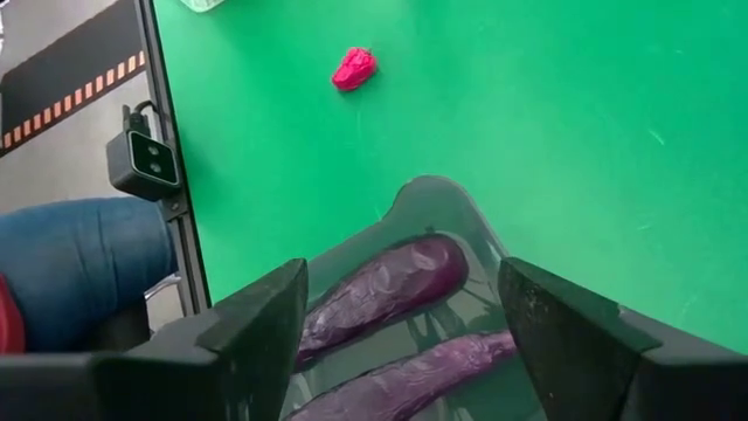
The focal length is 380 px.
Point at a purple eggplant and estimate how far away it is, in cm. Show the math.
Pixel: (414, 274)
Opposite edges: (358, 268), (386, 323)
Size in the image = sqrt((386 - 358)^2 + (323 - 268)^2) = 62 px
True size: about 3.9 cm
Depth = focal length * true size / size in the image = 380 * 3.9 / 62 = 23.9 cm
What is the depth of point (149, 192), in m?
0.335
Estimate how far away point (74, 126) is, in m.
2.087
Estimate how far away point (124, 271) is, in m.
0.655
